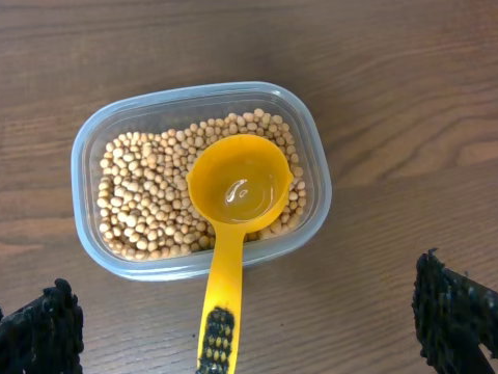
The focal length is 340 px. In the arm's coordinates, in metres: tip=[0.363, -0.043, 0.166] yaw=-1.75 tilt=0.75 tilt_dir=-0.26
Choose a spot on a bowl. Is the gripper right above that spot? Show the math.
Bowl: pixel (156, 112)
Going straight down, the gripper lands at: (221, 303)
Error right in the picture ≈ -0.047 m
Error up in the picture ≈ 0.123 m
Picture right, in the arm's axes = (cos(yaw), sin(yaw)) = (cos(-1.75), sin(-1.75)) = (-0.178, -0.984)
Picture up, in the arm's axes = (-sin(yaw), cos(yaw)) = (0.984, -0.178)
Move = error right * picture right + error up * picture up = -0.047 * (-0.178, -0.984) + 0.123 * (0.984, -0.178) = (0.129, 0.024) m
Goal = tip + move = (0.363, -0.043) + (0.129, 0.024) = (0.492, -0.019) m
Length of the move = sqrt(0.129^2 + 0.024^2) = 0.131 m
Lined up (within 0.02 m)? 0.131 >= 0.02, so no
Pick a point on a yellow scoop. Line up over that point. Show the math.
Yellow scoop: pixel (239, 177)
Going straight down, the gripper lands at: (221, 303)
Error right in the picture ≈ 0.011 m
Error up in the picture ≈ 0.083 m
Picture right, in the arm's axes = (cos(yaw), sin(yaw)) = (cos(-1.75), sin(-1.75)) = (-0.178, -0.984)
Picture up, in the arm's axes = (-sin(yaw), cos(yaw)) = (0.984, -0.178)
Move = error right * picture right + error up * picture up = 0.011 * (-0.178, -0.984) + 0.083 * (0.984, -0.178) = (0.080, -0.026) m
Goal = tip + move = (0.363, -0.043) + (0.080, -0.026) = (0.443, -0.069) m
Length of the move = sqrt(0.080^2 + (-0.026)^2) = 0.084 m
Lined up already (within 0.02 m)? 0.084 >= 0.02, so no
